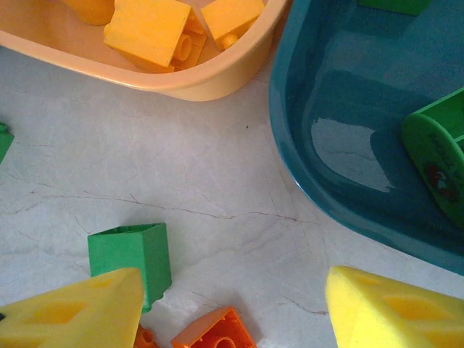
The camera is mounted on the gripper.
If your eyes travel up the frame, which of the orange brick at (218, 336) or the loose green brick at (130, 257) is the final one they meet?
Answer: the loose green brick
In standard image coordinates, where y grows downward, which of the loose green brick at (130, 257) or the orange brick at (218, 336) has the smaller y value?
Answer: the loose green brick
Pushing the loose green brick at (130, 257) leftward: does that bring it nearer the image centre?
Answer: no
